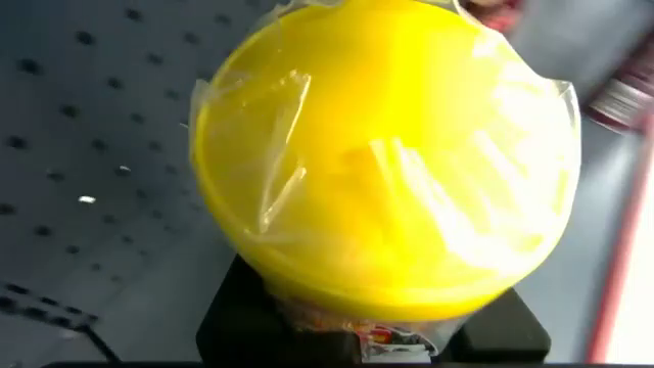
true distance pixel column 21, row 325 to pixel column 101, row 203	0.092 metres
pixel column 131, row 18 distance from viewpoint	0.167 metres
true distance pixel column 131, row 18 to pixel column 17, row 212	0.122 metres
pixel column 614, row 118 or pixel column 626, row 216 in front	pixel column 626, row 216
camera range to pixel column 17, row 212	0.183 metres
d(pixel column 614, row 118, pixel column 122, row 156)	0.443 metres
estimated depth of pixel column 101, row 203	0.220 metres
